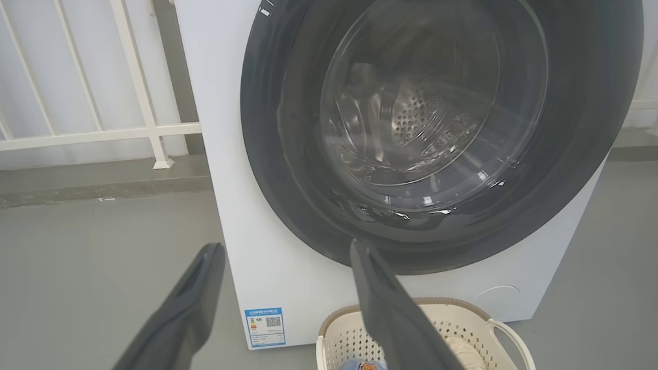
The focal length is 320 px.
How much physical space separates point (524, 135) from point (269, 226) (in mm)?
386

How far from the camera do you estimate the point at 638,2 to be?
0.36 m

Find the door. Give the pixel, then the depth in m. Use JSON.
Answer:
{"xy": [284, 128], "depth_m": 0.392}

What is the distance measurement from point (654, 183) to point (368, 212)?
1431 mm

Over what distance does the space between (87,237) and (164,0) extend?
31.38 inches

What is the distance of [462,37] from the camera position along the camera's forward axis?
438mm

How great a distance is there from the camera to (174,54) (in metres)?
1.06

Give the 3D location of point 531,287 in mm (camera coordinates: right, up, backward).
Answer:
(383, -195, -641)

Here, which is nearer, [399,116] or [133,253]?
[399,116]

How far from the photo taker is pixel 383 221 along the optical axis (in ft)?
1.59

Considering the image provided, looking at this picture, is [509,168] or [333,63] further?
[509,168]

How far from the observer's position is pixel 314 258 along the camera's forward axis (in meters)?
0.52

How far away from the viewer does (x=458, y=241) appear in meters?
0.51

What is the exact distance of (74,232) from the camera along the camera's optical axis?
3.169 feet

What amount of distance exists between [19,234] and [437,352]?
4.547 feet

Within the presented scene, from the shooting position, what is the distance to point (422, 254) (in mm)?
508

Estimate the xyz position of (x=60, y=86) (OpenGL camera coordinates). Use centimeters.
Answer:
(-94.6, 35.1, -103.2)

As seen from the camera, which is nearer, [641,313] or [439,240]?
[439,240]
